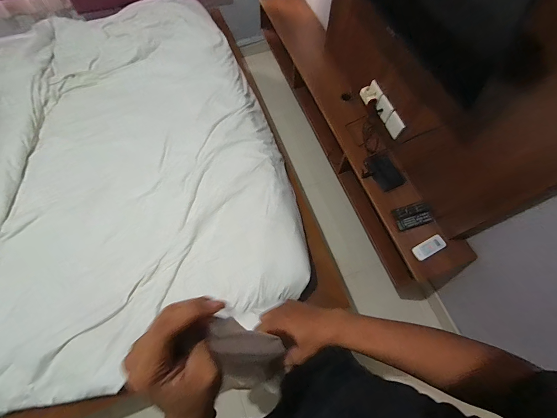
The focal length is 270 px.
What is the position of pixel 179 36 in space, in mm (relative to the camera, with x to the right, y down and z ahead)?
(-554, -961, 1514)

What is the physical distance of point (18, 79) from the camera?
4.439 feet

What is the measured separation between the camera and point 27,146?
1.210 meters

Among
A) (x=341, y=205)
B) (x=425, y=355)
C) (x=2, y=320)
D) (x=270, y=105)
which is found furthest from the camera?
(x=270, y=105)

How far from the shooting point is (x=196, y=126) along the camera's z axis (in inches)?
48.80

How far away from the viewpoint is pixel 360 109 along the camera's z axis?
1322 mm

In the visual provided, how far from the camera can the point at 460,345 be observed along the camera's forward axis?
0.375 m

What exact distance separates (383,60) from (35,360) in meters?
1.748

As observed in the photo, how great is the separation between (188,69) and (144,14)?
55.8 centimetres

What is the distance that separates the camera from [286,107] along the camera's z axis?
193.6 cm

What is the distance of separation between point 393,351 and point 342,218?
4.609 ft

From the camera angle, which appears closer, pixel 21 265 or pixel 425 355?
pixel 425 355

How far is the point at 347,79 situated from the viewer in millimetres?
1356

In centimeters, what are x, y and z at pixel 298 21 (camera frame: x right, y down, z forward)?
(13.3, -124.2, 179.8)

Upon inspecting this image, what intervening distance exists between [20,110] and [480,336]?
242.1cm

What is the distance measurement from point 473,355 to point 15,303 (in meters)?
1.341

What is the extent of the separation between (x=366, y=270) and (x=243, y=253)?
0.986 m

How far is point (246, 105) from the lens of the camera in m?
1.307

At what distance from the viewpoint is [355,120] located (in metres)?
1.302

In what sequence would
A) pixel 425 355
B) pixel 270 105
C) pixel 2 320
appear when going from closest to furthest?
pixel 425 355 → pixel 2 320 → pixel 270 105

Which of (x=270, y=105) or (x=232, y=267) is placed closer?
(x=232, y=267)

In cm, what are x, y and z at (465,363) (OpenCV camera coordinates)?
(24.9, 20.5, 36.2)
